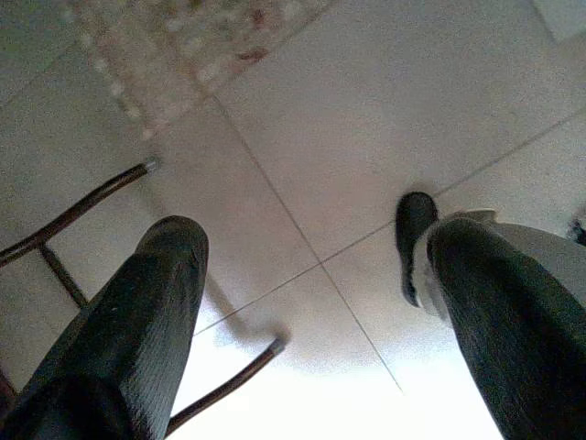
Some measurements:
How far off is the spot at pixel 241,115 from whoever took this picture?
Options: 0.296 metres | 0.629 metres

0.629 metres

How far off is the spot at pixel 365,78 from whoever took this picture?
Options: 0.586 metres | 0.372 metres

0.586 metres

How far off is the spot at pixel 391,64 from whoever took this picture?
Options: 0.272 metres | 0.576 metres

0.576 metres

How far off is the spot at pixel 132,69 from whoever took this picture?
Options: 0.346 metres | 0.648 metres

0.648 metres

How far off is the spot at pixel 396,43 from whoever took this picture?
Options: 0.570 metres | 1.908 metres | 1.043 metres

0.570 metres

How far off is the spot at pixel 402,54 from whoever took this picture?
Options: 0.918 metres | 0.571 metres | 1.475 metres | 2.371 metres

0.571 metres

